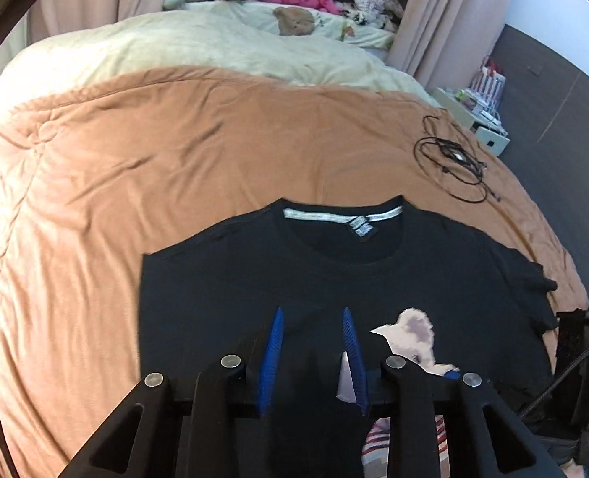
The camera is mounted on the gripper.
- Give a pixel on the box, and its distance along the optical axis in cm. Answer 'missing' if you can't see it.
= (491,139), 103.0 centimetres
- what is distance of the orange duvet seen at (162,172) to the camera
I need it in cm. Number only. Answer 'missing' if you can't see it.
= 32.0
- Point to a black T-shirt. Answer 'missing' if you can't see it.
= (393,273)
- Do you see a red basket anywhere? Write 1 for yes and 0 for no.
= 0
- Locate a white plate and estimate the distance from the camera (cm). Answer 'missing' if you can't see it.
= missing
